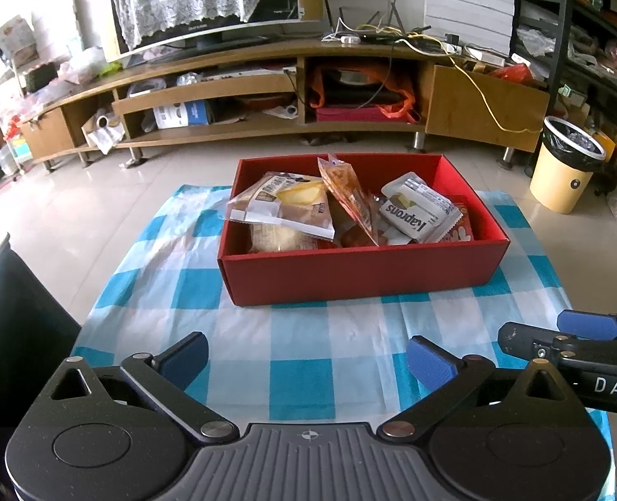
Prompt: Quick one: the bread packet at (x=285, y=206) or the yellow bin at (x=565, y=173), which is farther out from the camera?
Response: the yellow bin

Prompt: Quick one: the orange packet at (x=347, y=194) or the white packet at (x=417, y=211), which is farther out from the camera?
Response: the white packet

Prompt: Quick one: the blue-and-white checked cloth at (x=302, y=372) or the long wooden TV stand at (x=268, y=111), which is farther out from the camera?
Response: the long wooden TV stand

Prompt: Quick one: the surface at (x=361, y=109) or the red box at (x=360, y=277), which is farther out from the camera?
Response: the surface at (x=361, y=109)

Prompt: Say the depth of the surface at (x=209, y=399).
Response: The camera is 23.3 centimetres from the surface at (x=209, y=399).

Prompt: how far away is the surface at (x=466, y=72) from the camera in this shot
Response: Maybe 70.9 centimetres.

